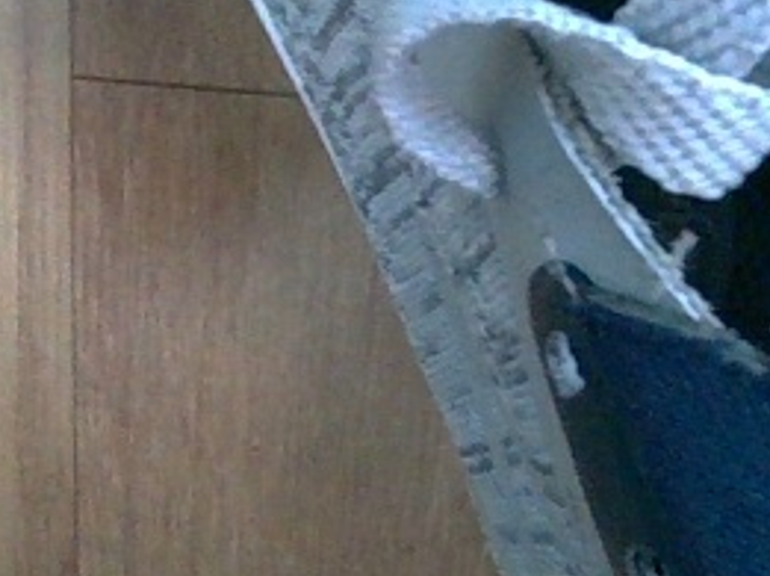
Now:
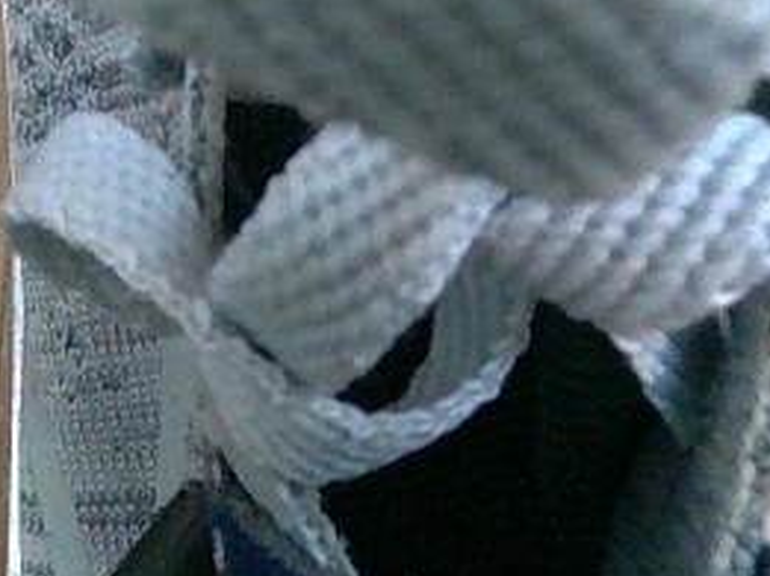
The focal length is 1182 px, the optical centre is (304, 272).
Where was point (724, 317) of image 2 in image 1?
moved
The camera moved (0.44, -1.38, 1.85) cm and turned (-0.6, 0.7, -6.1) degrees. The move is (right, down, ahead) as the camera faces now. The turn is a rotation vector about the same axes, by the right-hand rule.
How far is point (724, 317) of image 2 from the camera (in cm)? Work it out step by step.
Match in image 1: it moved, so can't triangulate
Depth ≈ 6.6 cm
